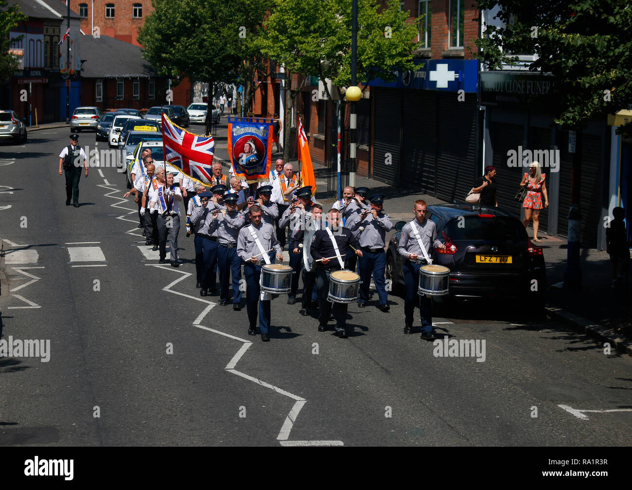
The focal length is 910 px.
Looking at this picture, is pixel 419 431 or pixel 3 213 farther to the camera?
pixel 3 213

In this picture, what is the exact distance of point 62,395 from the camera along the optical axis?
32.9ft

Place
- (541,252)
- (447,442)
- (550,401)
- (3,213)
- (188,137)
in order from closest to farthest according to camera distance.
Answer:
(447,442), (550,401), (541,252), (188,137), (3,213)

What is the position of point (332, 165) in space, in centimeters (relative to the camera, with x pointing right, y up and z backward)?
(61, 299, -3391)

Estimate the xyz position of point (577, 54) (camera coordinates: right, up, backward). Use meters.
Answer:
(3.55, 2.59, -12.31)

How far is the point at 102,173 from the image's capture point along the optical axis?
36.8m

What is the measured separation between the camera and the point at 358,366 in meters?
11.3

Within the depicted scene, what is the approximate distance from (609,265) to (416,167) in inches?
492

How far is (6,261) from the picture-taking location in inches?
736

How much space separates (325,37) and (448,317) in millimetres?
14445

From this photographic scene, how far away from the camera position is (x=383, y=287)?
48.8 ft

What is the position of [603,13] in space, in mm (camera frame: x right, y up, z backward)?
(3859, 3106, -12148)

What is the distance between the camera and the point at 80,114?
6281 centimetres

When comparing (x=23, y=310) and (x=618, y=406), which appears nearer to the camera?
(x=618, y=406)

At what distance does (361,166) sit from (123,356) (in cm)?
2455

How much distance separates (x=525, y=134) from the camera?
23.0m

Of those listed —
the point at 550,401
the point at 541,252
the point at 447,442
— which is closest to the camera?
the point at 447,442

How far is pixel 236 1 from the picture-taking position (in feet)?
144

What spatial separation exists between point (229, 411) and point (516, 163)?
52.8 feet

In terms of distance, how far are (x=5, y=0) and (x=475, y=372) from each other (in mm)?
46783

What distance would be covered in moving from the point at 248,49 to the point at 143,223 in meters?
23.7

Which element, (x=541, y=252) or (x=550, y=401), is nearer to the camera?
(x=550, y=401)

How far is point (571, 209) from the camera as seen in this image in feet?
52.5
